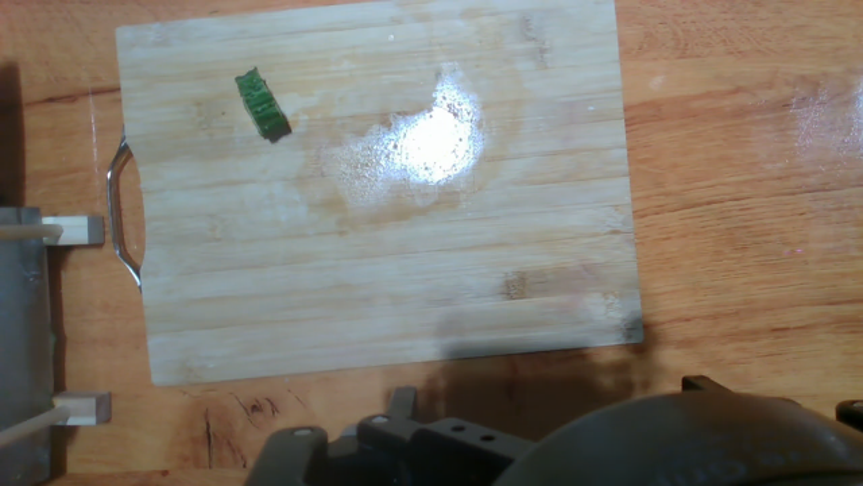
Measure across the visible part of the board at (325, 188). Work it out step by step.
Real span ~ 32.3 cm
Edges: (145, 205), (626, 161)
Span in pixels = sqrt((626 - 145)**2 + (205 - 161)**2) = 483 px
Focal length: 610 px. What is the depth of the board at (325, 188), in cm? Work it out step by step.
Depth = focal length * real span / span in pixels = 610 * 32.3 / 483 = 40.8 cm
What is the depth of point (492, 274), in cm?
41.1
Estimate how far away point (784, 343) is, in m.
0.428
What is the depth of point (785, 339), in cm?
42.8
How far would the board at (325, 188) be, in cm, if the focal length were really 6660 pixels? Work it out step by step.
Depth = focal length * real span / span in pixels = 6660 * 32.3 / 483 = 445.4 cm
